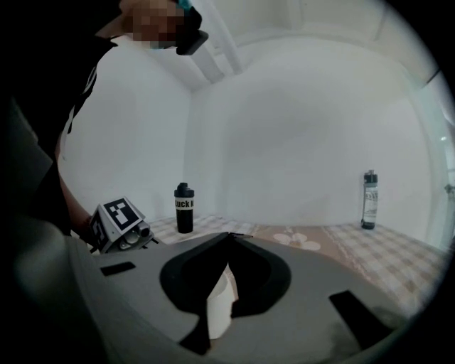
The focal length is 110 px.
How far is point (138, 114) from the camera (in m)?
0.466
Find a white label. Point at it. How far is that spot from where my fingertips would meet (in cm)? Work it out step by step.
Where the fingertips would meet: pixel (221, 230), depth ≈ 10.7 cm
White label: pixel (182, 204), depth ≈ 41.0 cm
Ahead = object depth − fingertip depth = 41.0 − 10.7 = 30.3 cm
Right of the fingertips ≈ -17.9 cm
Down from the fingertips ≈ 4.5 cm
Total distance = √(ahead² + right² + down²) = √(30.3² + (-17.9)² + 4.5²) = 35.5 cm
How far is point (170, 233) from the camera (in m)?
0.391
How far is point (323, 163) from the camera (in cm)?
42.8
